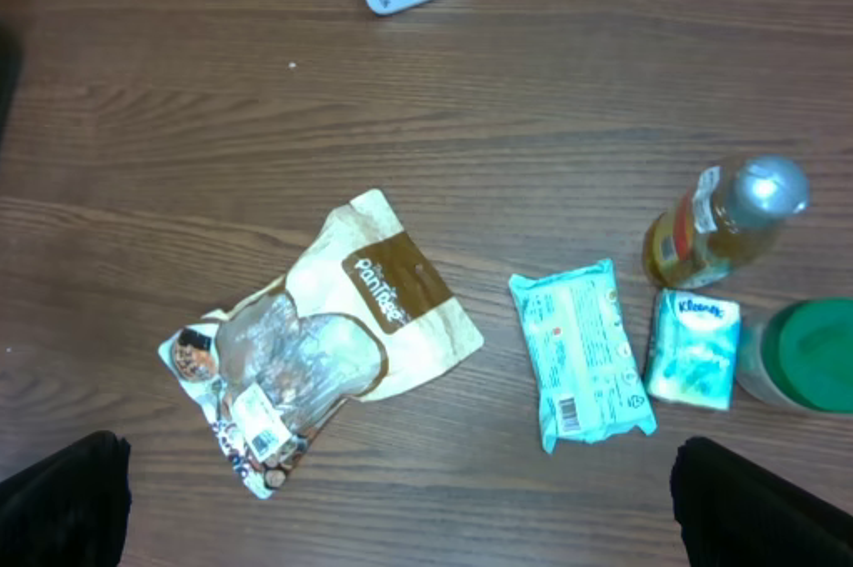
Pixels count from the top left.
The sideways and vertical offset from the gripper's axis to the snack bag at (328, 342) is 2.7 inches left and 6.1 inches down.
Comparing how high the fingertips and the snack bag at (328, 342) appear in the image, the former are lower.
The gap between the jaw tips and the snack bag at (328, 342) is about 12.9 inches.
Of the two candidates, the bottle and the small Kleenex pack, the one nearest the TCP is the bottle.
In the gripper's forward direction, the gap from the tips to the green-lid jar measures 7.2 inches.
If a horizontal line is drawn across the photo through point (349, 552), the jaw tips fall above it.
